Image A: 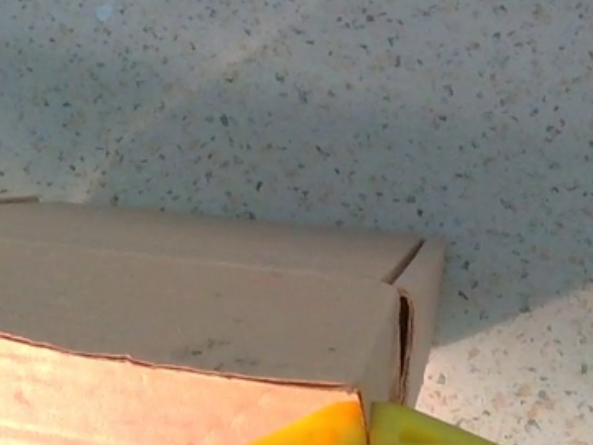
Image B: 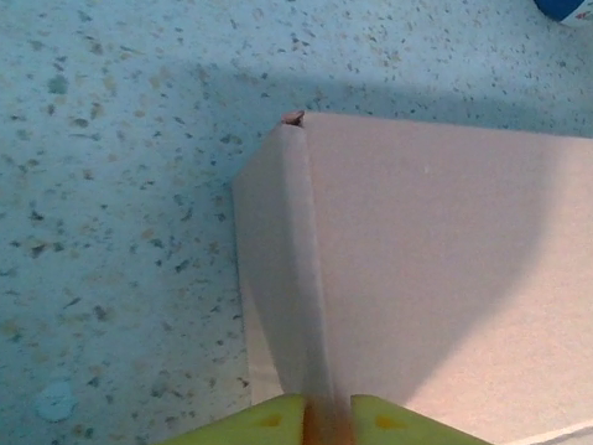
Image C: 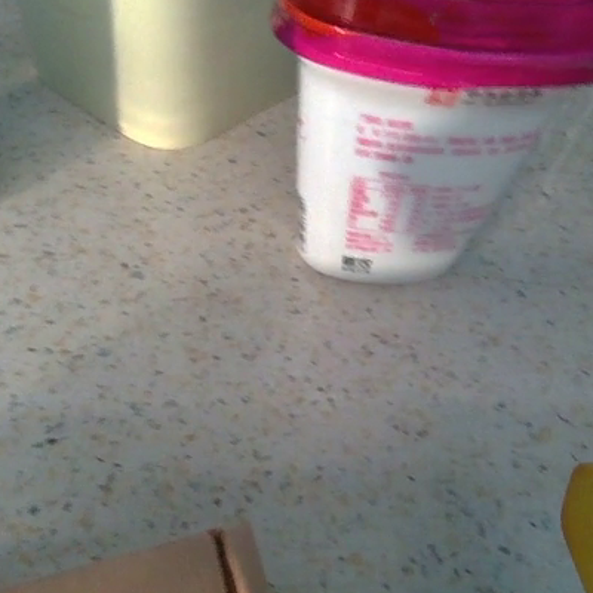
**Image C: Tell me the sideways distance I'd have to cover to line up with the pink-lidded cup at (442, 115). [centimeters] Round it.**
5 right

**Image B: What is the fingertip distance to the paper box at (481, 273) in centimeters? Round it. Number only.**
5

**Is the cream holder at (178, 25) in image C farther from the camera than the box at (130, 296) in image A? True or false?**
True

